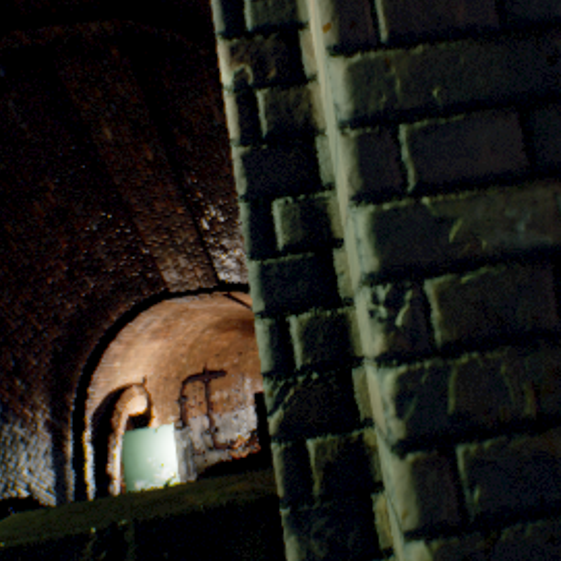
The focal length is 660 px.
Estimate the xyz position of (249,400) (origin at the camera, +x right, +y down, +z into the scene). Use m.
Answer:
(-0.80, 3.58, 20.49)

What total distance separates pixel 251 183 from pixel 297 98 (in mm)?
161

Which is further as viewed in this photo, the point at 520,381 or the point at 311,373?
the point at 311,373

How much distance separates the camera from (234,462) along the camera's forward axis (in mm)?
6193

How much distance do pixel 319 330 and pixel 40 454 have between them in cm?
1025

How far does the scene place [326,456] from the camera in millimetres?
1016

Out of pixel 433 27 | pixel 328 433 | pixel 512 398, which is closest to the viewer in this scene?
pixel 512 398

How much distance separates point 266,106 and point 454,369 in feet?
1.85

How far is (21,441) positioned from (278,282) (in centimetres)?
972

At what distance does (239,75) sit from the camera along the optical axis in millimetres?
1092

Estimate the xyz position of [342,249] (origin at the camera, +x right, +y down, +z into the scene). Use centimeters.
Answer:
(10, -5, 105)

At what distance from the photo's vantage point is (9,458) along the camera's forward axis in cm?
949

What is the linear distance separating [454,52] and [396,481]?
1.66 ft

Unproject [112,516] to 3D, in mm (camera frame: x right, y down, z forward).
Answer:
(-320, 463, 1401)

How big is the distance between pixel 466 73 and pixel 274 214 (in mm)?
402

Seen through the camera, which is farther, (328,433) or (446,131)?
(328,433)

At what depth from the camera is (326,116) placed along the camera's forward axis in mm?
1035

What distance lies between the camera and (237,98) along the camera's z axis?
109cm

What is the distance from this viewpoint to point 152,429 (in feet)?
47.8

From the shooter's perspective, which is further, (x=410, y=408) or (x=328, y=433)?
(x=328, y=433)

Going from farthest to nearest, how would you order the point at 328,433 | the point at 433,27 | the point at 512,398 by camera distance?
the point at 328,433 → the point at 433,27 → the point at 512,398

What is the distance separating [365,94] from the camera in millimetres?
776

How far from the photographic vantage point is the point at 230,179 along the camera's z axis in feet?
30.0
